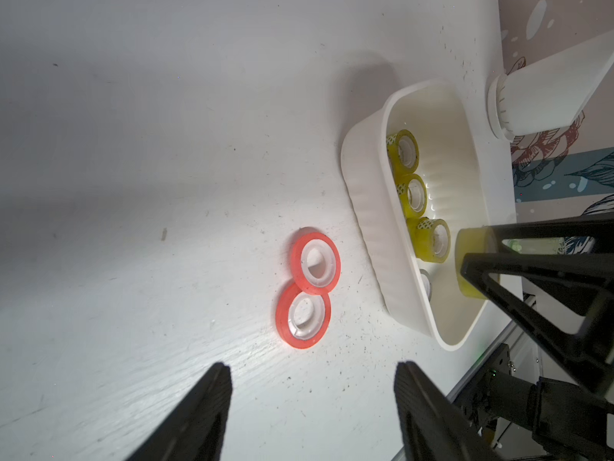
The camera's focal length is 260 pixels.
(1) Camera-to-surface at 152,60 range? (in mm) Roughly is fine. Leave out the unit.
Solution: 169
(2) Report the depth value at the surface at 435,73. (in mm) Roughly is fine. Leave out the unit.
Solution: 369
(3) Find which of the surface at 116,378 and the surface at 357,270 lies farther from the camera.
Solution: surface at 357,270
(4) What's the distance to the surface at 428,230 from the camera position? (in mm) Roughly is fine. Leave out the unit.
Solution: 289
(5) Measure the straight-line distance from the surface at 357,270 to the surface at 435,73. (in mm) Roughly is fine. Leave out the unit.
Solution: 305
(6) If I'm looking through this camera, how far away is the surface at 563,397? (in mm) Roughly is fine. Leave out the unit.
Solution: 342
